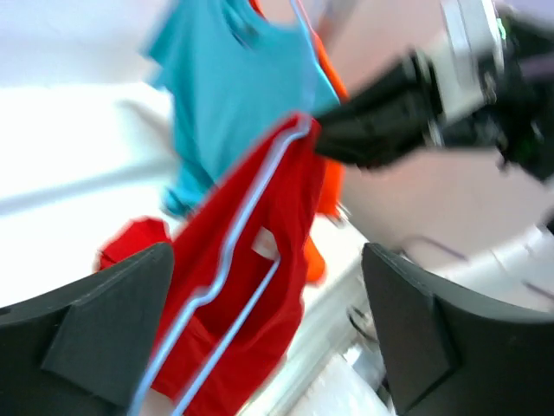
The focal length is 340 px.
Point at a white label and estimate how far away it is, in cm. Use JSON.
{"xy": [264, 246], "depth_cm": 31.0}
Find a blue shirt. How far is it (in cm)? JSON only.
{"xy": [234, 73], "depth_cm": 59.0}
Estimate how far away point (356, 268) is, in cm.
79.4
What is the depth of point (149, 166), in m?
0.701
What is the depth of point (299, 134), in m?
0.288
